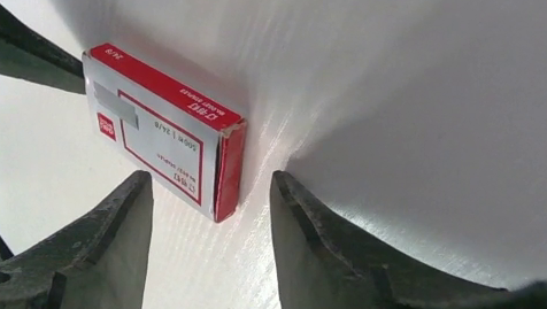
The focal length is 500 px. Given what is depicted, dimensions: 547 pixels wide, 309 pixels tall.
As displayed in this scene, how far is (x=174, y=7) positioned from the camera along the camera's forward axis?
150 millimetres

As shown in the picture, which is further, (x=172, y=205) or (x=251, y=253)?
(x=172, y=205)

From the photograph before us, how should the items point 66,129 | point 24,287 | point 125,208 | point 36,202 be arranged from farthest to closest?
point 36,202, point 66,129, point 125,208, point 24,287

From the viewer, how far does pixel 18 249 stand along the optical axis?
41.5 cm

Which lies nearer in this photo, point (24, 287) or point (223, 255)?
point (24, 287)

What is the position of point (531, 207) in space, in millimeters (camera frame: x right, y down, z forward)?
(53, 11, 109)

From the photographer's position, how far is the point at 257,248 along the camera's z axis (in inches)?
7.04

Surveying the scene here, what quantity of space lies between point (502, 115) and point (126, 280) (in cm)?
8.3

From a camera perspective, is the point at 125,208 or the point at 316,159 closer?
the point at 125,208

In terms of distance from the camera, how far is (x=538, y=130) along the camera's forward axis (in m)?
0.10

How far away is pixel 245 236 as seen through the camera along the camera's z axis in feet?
0.59

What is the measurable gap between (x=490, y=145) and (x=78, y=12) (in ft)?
0.51

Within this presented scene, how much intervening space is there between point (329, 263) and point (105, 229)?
43 millimetres

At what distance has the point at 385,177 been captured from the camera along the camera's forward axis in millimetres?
128

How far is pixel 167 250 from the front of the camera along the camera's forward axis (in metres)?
0.23

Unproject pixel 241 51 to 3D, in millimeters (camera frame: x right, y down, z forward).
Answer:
(-9, -30, 140)

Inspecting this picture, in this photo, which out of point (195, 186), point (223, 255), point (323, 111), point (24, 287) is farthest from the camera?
point (223, 255)

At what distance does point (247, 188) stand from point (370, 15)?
3.00 inches

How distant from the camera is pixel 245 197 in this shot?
0.17 metres

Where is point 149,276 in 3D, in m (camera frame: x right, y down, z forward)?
(-0.064, 0.063, 0.252)

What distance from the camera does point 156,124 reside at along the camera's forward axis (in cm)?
16.1

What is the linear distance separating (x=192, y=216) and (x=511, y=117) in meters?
0.13

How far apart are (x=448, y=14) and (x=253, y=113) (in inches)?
2.55
